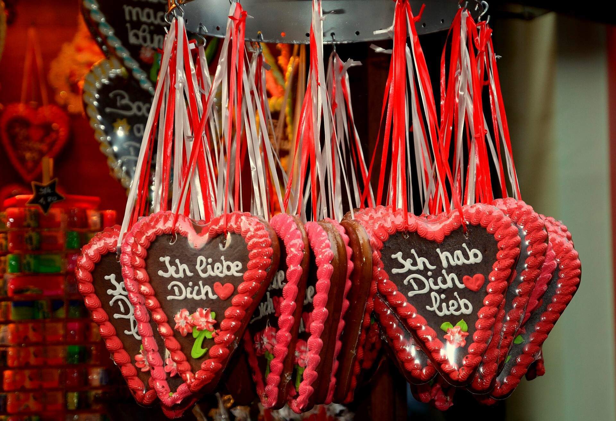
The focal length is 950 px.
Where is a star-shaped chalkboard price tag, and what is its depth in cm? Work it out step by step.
Position in the image: (45, 194)
Opposite edges: (28, 204), (56, 186)
Size in pixels = sqrt((56 - 28)**2 + (204 - 186)**2) = 33 px
True size ~ 4.6 cm
Depth = focal length * true size / size in pixels = 950 * 4.6 / 33 = 132.4 cm
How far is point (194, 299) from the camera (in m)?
0.86
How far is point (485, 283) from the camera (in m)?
0.87
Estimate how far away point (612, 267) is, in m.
1.33
